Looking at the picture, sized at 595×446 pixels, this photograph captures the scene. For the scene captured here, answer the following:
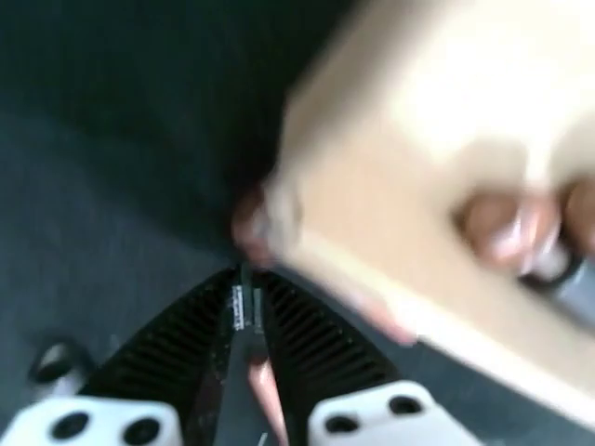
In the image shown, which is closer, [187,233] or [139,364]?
[139,364]

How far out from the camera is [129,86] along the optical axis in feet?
0.319

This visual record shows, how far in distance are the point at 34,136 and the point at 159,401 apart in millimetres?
74

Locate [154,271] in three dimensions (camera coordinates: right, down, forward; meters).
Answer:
(-0.041, 0.017, 0.130)

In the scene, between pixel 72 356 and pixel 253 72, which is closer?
pixel 253 72

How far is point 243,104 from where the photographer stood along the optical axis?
0.317 ft

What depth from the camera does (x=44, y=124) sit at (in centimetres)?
10.6

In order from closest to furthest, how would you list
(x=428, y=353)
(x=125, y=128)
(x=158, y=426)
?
(x=158, y=426)
(x=125, y=128)
(x=428, y=353)

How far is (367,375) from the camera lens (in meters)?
0.085

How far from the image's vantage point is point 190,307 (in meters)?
0.106

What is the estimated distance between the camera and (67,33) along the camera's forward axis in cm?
9.2

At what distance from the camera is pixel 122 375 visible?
0.277ft

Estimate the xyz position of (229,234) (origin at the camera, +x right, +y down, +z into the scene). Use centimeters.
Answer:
(-1.6, 0.5, 11.8)

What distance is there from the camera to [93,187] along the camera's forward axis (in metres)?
0.115

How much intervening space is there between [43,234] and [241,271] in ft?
0.203

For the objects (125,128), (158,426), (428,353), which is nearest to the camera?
(158,426)

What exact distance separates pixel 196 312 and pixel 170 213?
0.029 meters

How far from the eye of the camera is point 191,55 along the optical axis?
0.300ft

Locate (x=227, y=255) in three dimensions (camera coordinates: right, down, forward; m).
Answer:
(-0.018, 0.011, 0.122)

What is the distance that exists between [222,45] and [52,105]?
0.150 ft

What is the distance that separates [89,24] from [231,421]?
0.159 m

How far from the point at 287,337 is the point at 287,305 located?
1.3 centimetres

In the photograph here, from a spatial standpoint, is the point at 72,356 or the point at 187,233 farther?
the point at 72,356
